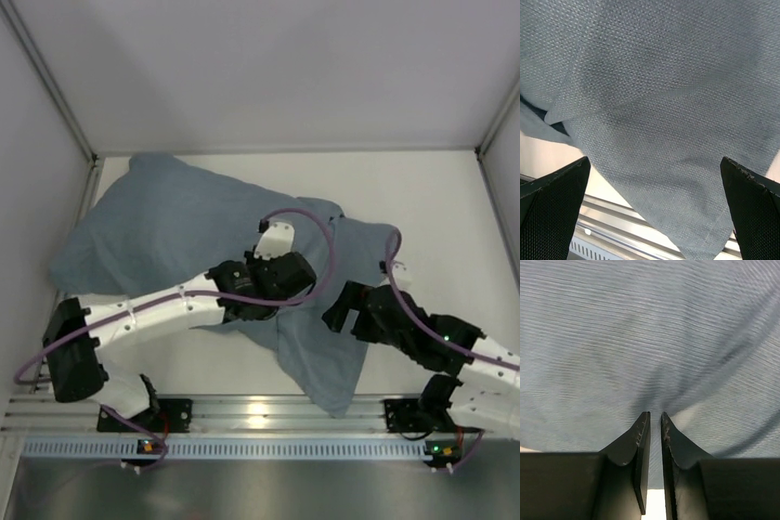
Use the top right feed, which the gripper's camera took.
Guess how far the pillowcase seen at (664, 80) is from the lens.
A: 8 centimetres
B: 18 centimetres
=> B
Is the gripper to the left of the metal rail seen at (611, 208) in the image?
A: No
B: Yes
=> A
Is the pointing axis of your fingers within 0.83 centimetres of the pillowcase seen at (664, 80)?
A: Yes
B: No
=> B
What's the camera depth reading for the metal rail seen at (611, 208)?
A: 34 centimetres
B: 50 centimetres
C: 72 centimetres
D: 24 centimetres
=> A
